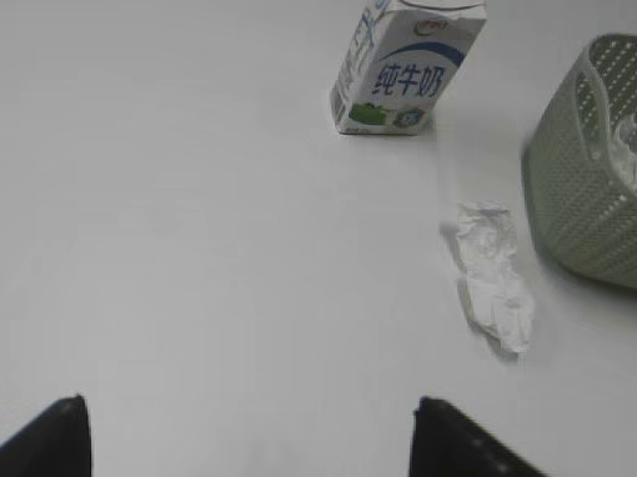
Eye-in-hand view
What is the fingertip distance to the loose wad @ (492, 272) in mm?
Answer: 321 millimeters
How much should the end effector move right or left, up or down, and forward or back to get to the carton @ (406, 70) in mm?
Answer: Right 105 millimeters / up 61 millimeters / forward 329 millimeters
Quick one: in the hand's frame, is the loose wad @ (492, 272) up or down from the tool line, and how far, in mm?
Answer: Down 61 millimeters
